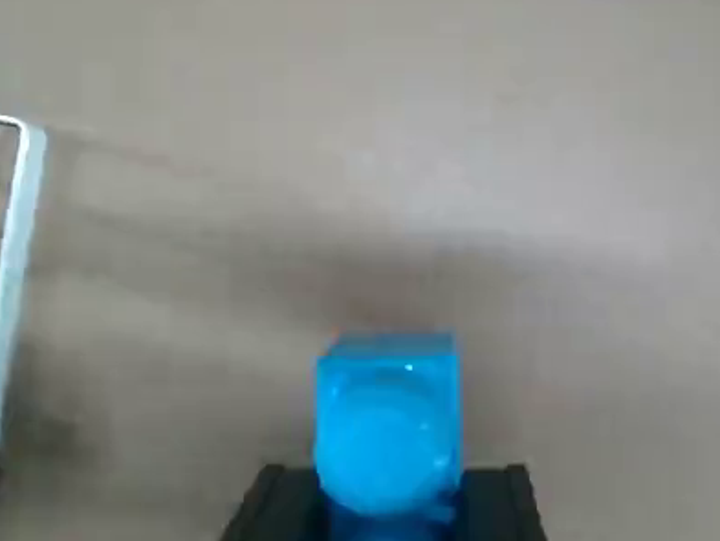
> Checking: how far is point (x=169, y=39) from my camera right now?
28.1cm
> what depth is point (x=458, y=43) at
26.7cm
> Next, the distance between point (x=43, y=246) and point (x=678, y=59).
25.5cm
